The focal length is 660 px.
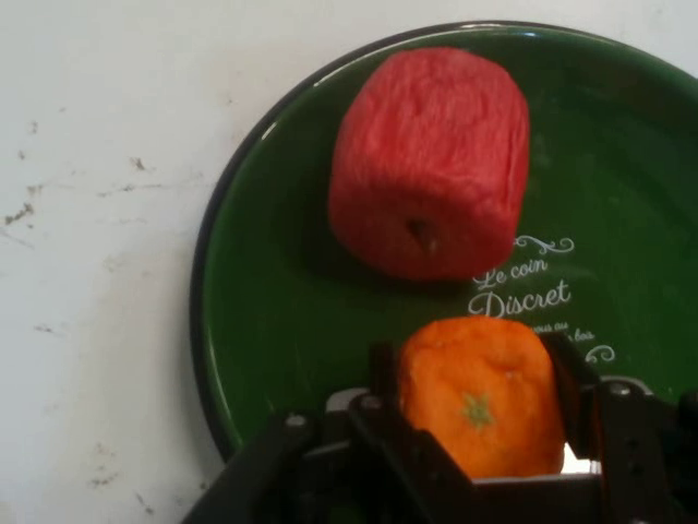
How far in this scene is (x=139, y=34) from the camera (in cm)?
29.7

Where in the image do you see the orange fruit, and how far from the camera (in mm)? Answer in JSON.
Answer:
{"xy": [480, 409], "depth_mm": 161}

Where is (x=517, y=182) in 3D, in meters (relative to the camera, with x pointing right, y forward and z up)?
(0.053, 0.208, 0.025)

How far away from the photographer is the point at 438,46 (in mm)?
263

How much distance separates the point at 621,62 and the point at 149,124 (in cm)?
19.1

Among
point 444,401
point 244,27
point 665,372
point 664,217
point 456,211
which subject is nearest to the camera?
point 444,401

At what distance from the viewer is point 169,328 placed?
9.48 inches

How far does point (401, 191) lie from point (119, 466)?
0.130 metres

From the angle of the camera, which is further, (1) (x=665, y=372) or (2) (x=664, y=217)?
(2) (x=664, y=217)

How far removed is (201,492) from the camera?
218 millimetres

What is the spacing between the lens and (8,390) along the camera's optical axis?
0.230 meters

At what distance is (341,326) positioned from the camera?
240 millimetres

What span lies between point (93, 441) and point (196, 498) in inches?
1.59

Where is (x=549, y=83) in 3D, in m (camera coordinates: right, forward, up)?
(0.081, 0.269, 0.072)

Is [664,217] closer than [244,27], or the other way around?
[664,217]

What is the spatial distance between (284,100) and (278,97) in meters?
0.040

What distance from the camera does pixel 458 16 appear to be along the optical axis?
1.010ft

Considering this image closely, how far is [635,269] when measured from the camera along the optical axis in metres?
0.253

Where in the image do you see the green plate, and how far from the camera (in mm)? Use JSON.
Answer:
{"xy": [274, 329], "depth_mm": 233}
